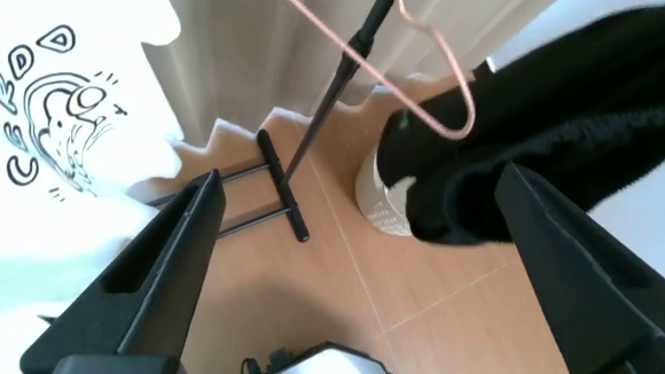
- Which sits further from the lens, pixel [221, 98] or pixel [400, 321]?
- pixel [400, 321]
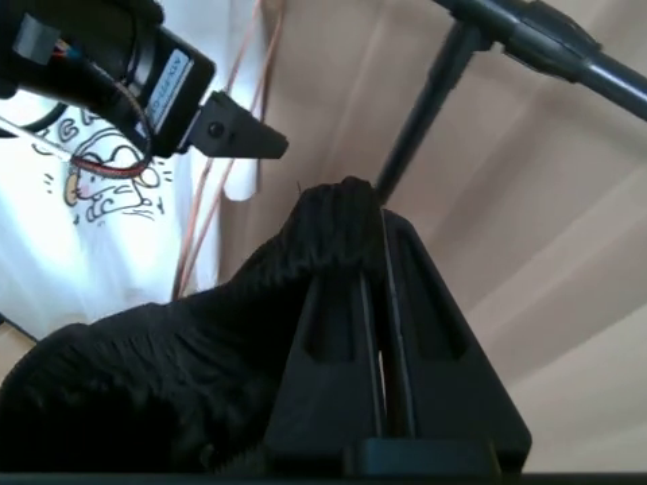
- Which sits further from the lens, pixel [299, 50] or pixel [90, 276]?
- pixel [90, 276]
